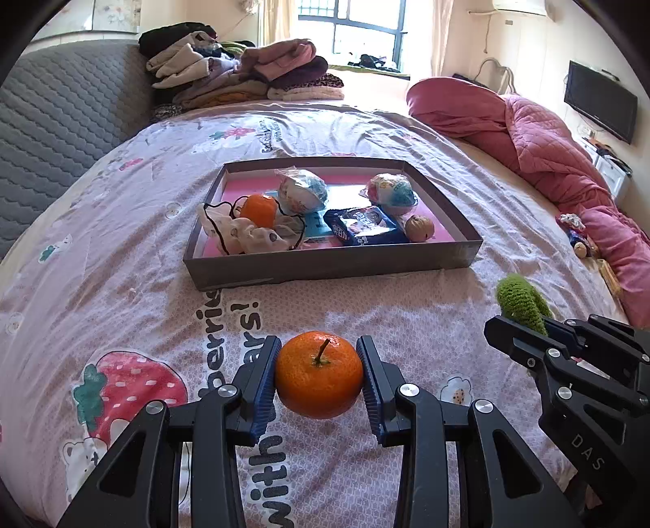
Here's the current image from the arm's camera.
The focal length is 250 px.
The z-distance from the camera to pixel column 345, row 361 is 3.7 in.
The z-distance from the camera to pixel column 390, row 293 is 8.5 in.
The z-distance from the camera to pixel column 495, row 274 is 9.6 in.
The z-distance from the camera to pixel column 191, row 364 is 6.2 in.
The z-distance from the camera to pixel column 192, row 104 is 35.4 in.
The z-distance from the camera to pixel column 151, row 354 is 6.2 in.
